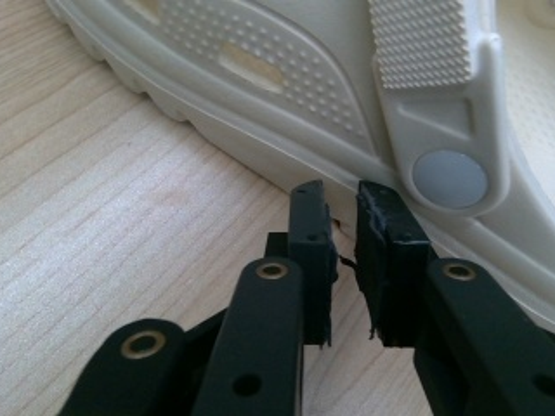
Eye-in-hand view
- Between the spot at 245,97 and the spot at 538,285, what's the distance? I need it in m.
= 0.091
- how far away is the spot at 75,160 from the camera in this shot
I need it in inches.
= 4.7
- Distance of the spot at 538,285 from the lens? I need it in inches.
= 3.6
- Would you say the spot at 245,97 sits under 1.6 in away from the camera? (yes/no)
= no
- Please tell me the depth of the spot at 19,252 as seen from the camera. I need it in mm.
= 109
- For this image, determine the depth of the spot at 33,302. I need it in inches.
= 4.2
